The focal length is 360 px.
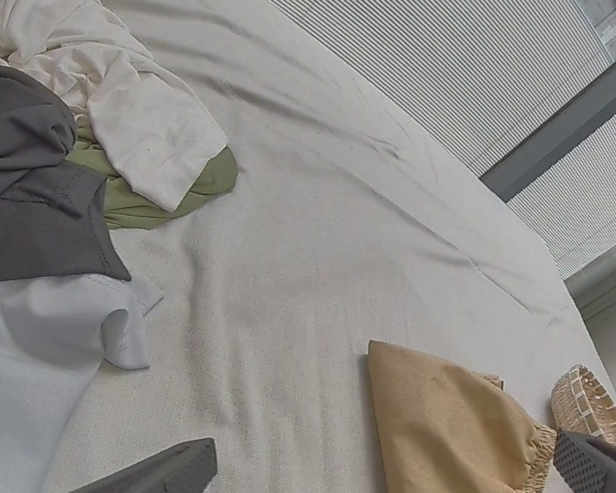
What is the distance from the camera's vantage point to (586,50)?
100.2 centimetres

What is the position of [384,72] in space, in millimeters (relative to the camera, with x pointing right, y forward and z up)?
(245, 1159, 601)

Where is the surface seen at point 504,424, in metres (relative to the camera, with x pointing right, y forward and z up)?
(0.193, 0.307, -0.183)

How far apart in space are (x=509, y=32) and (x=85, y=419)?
1.44 metres

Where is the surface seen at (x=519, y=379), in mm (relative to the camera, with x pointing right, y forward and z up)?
(329, 487, -212)

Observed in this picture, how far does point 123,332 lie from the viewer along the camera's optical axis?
20.4cm

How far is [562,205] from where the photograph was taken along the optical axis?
1314mm

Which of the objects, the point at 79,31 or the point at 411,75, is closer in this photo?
the point at 79,31

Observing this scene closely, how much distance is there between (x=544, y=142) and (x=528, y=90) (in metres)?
0.21

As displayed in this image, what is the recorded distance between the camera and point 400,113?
1.04 meters

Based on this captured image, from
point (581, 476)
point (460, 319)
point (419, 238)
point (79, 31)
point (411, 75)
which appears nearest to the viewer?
point (581, 476)

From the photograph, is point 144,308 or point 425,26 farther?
point 425,26

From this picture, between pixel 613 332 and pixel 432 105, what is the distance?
61.15 inches

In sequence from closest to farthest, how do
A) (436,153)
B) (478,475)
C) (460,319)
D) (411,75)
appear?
(478,475) → (460,319) → (436,153) → (411,75)

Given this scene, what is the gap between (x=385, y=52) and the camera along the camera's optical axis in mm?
1117

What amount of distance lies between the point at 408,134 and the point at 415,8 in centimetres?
47.6

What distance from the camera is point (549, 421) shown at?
0.46 m

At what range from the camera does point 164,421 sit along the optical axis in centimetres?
20.8

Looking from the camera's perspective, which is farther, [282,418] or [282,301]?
[282,301]

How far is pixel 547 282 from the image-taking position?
3.245 feet

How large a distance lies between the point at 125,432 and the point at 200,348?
0.08 m

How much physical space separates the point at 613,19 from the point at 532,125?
532mm

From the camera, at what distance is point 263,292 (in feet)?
1.04
